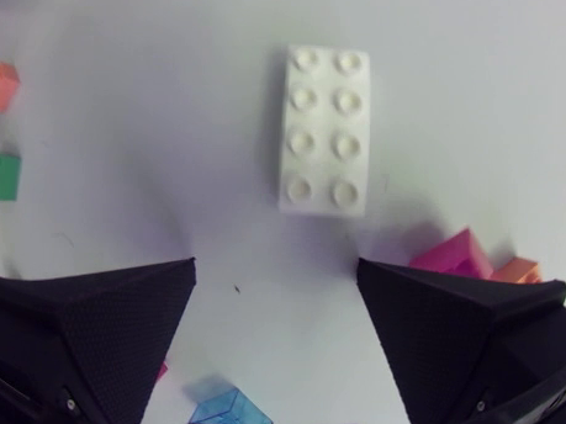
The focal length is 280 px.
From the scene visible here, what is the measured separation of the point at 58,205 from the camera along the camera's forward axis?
123mm

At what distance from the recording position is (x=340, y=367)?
0.377ft

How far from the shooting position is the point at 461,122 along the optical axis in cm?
10.3

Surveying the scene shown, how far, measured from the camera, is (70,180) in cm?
12.1

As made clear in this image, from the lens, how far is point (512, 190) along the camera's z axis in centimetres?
10.2

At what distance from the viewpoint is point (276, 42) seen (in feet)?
0.35

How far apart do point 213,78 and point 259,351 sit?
0.12m

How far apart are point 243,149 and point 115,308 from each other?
0.08 metres

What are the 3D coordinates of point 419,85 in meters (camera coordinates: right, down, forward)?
(0.060, -0.054, 0.104)

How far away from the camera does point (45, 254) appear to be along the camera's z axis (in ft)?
0.42

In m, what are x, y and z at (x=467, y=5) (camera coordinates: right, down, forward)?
(0.102, -0.110, 0.096)

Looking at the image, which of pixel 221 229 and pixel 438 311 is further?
pixel 221 229

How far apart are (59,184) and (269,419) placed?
173 mm

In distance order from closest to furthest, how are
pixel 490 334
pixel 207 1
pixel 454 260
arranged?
pixel 490 334 < pixel 454 260 < pixel 207 1

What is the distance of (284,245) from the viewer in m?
0.11

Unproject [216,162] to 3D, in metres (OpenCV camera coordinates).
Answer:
(-0.028, -0.021, 0.113)

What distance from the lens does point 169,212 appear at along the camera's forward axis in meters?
0.12

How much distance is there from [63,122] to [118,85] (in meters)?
0.05

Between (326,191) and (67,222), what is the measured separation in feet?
0.46

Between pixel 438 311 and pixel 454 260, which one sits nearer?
pixel 438 311

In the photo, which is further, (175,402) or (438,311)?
(175,402)

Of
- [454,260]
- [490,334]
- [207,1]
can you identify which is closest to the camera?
[490,334]

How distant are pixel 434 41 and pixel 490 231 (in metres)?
0.09
